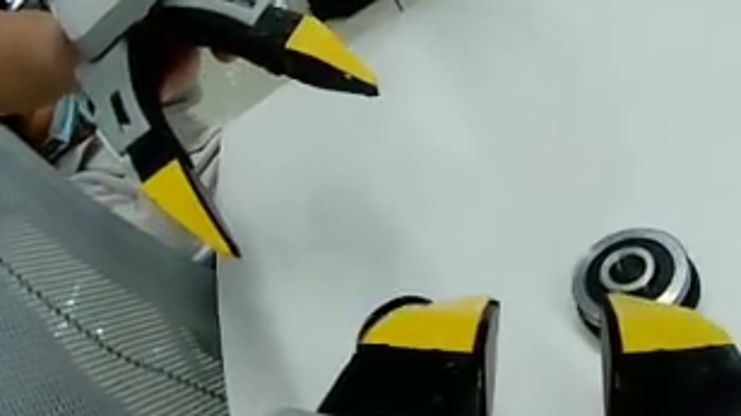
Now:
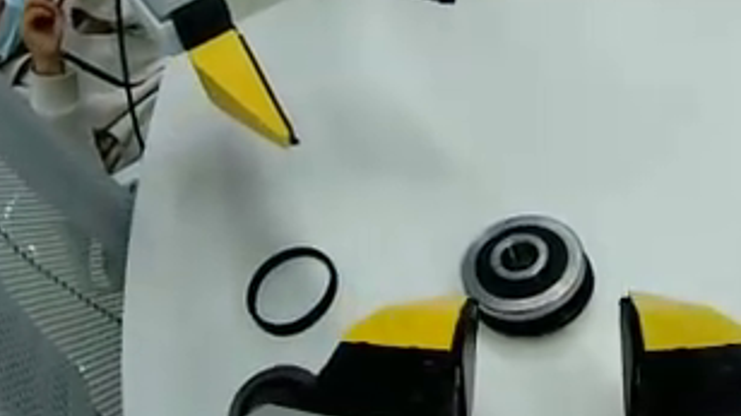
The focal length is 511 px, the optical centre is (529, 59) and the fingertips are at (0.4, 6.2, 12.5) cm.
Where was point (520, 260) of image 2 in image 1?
[629, 273]
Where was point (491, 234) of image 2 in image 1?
[598, 250]
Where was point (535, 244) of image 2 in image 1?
[641, 255]
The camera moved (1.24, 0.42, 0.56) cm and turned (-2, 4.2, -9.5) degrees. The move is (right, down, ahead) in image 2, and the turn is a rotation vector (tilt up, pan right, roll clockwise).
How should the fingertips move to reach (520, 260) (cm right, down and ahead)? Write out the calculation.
In image 1: (629, 273)
Lens distortion: too large to triangulate
Depth by eye ≈ 15.8 cm
Right of the camera ≈ -0.3 cm
Down from the camera ≈ 6.6 cm
From the fingertips = (right, down, depth) − fingertips = (-0.3, 6.6, 15.8) − (0.4, 6.2, 12.5) = (-0.7, 0.4, 3.3) cm
Between the fingers? no
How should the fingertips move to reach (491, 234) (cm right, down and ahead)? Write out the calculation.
In image 1: (598, 250)
Lens distortion: too large to triangulate
Depth by eye ≈ 17.1 cm
Right of the camera ≈ -1.3 cm
Down from the camera ≈ 6.1 cm
From the fingertips = (right, down, depth) − fingertips = (-1.3, 6.1, 17.1) − (0.4, 6.2, 12.5) = (-1.7, -0.1, 4.6) cm
Between the fingers? no
